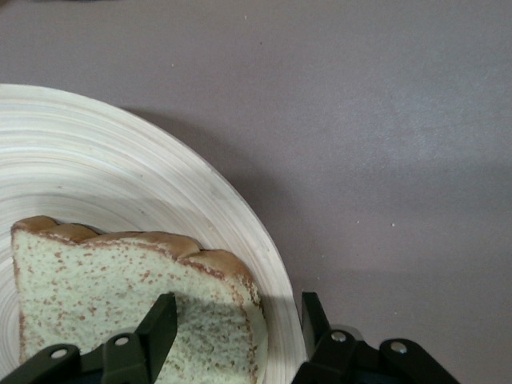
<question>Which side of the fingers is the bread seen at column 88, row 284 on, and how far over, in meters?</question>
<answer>left: 0.077 m</answer>
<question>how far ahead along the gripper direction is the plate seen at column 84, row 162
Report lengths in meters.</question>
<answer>around 0.008 m</answer>
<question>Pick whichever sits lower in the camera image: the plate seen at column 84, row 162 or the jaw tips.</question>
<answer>the jaw tips</answer>
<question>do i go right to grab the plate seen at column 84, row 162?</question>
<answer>no</answer>
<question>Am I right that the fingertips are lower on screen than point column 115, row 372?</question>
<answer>no</answer>
